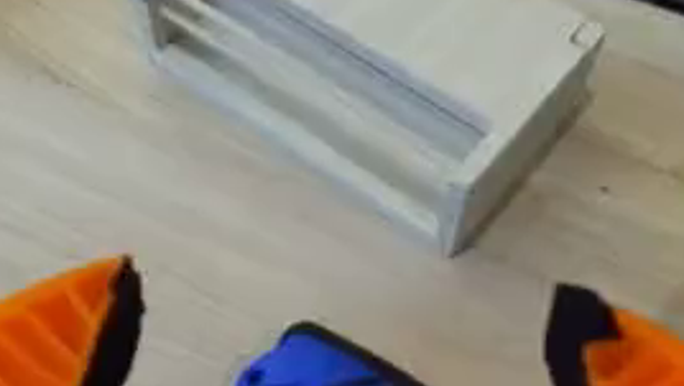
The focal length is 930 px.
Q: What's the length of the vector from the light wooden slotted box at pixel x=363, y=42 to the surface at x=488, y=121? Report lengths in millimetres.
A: 65 millimetres
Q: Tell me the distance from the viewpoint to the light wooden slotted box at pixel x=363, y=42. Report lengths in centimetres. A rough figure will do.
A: 40 centimetres
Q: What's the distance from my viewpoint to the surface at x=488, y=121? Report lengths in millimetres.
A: 384 millimetres
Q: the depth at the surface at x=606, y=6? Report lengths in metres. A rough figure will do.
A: 0.50 metres
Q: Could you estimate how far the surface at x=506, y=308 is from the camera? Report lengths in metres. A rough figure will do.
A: 0.40 metres
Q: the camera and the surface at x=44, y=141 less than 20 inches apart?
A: yes
